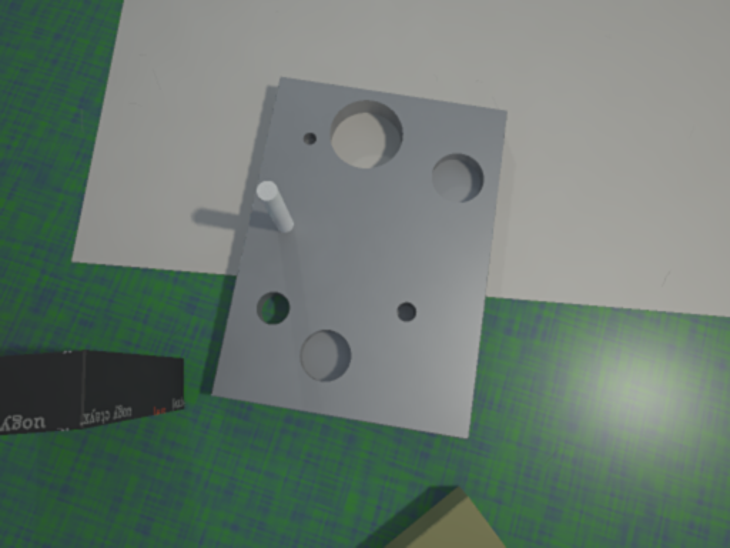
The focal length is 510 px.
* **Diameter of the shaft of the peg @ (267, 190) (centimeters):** 1.1
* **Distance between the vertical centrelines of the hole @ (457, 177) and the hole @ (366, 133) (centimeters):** 6.7
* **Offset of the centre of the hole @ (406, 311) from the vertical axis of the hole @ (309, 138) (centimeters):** 13.0
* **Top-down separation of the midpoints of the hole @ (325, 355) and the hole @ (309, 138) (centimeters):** 14.1
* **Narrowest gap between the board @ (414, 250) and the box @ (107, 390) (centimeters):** 2.2
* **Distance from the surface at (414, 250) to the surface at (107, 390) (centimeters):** 18.5
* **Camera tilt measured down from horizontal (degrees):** 79
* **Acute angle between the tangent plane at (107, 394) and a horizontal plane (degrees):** 90
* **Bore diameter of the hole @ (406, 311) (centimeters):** 1.2
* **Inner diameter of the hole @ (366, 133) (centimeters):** 4.8
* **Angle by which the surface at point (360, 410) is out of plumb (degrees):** 90
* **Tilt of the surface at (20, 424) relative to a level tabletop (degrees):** 2
